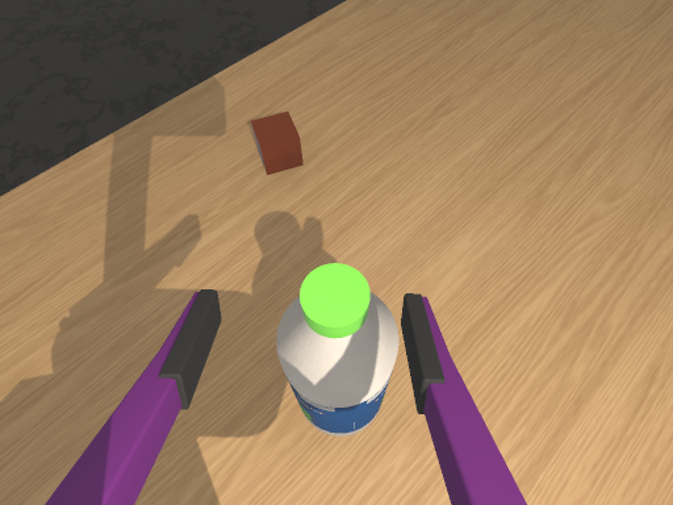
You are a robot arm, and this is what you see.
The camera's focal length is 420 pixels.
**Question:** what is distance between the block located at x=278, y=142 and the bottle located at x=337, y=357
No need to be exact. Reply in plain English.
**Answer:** Close to 28 cm.

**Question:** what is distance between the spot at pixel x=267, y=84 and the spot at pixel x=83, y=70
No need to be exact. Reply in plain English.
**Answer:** Close to 159 cm.

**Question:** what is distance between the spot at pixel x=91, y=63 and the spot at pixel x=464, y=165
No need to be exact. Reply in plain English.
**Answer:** Close to 183 cm.

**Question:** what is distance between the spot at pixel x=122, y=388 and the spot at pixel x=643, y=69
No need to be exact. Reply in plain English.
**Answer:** Close to 67 cm.

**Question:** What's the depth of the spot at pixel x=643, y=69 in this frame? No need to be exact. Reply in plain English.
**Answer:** 52 cm.

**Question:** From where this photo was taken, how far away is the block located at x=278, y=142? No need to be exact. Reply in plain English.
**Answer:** 41 cm from the camera.

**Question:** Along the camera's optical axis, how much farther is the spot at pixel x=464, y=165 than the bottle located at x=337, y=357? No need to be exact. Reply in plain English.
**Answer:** Roughly 25 cm farther from the camera.

